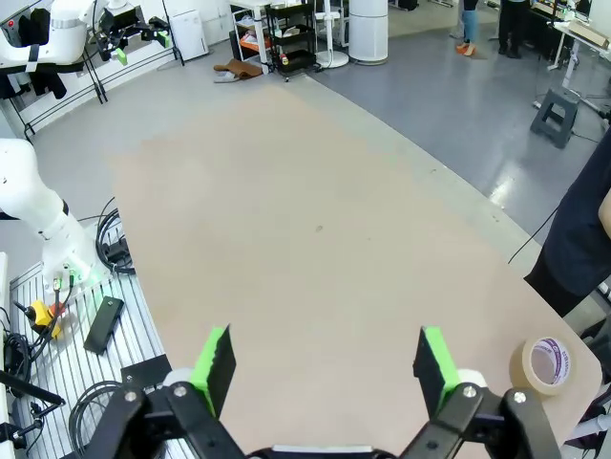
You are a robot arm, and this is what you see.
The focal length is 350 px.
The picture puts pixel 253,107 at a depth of 96.0 centimeters.
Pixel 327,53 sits 302.5 centimeters from the camera.
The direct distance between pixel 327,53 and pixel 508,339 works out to 323.7 centimeters.
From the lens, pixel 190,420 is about 8.9 centimeters away.
